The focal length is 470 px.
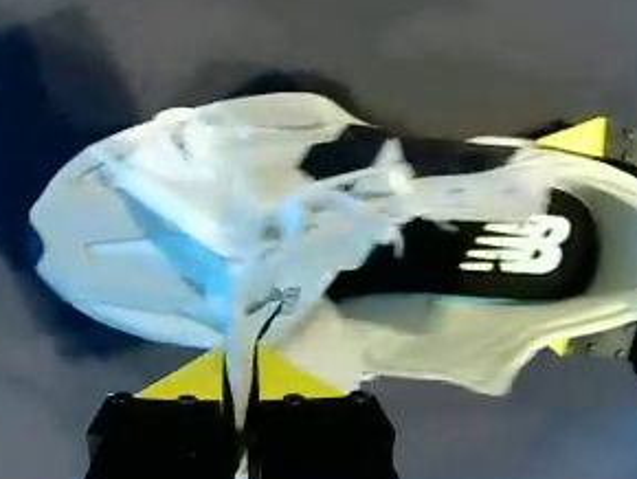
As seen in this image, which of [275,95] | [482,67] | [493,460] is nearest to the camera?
[275,95]

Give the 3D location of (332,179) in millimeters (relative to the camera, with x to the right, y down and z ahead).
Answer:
(5, -19, 149)

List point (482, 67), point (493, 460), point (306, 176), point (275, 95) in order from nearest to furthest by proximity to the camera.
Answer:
point (306, 176)
point (275, 95)
point (482, 67)
point (493, 460)

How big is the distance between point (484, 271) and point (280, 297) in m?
0.117

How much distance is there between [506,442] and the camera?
11.43 inches

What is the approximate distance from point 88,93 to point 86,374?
15.6cm

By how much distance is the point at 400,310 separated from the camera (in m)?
0.200

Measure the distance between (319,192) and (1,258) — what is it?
0.622 ft

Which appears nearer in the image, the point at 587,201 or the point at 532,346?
the point at 532,346

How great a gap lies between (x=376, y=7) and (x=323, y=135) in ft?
0.288

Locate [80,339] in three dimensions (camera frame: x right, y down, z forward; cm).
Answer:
(-12.8, 5.9, 22.8)

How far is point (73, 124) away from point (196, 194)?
0.108 metres

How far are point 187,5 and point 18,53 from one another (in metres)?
0.095

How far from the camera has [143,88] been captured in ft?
0.672

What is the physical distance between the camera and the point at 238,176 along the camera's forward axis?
14.9cm

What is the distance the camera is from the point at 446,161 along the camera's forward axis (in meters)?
0.156

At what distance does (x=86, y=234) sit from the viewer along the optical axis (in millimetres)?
161

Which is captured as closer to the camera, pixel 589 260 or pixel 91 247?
pixel 91 247

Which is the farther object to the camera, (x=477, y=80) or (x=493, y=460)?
(x=493, y=460)

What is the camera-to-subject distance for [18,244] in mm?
212

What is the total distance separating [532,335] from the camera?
0.177 m

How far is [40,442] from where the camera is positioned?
24.0 centimetres

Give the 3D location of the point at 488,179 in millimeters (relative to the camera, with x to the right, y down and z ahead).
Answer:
(55, -18, 141)
